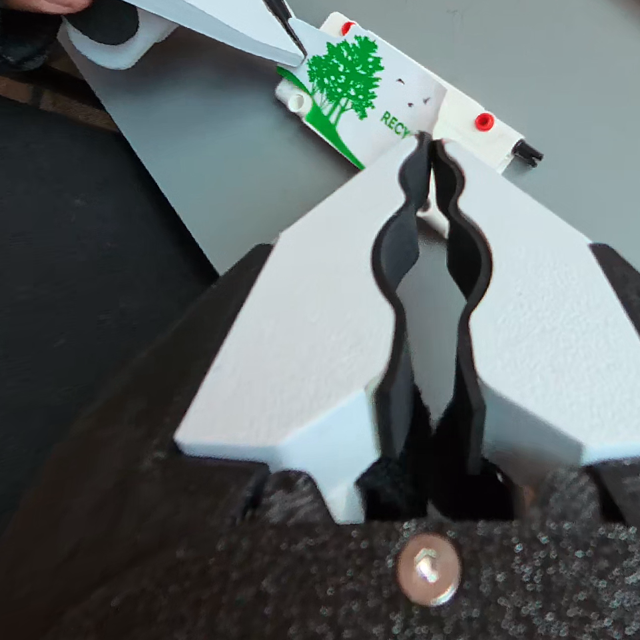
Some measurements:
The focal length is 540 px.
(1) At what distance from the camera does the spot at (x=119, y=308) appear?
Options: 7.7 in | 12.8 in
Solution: 7.7 in
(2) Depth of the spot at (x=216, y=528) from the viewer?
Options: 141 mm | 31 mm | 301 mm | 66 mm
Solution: 66 mm
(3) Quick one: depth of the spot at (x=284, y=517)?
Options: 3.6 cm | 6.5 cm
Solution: 6.5 cm
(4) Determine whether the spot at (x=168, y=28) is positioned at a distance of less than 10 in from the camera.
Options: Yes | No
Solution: Yes
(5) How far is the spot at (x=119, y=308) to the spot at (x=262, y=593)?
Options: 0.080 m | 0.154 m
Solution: 0.154 m
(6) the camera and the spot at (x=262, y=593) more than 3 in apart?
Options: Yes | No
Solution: No
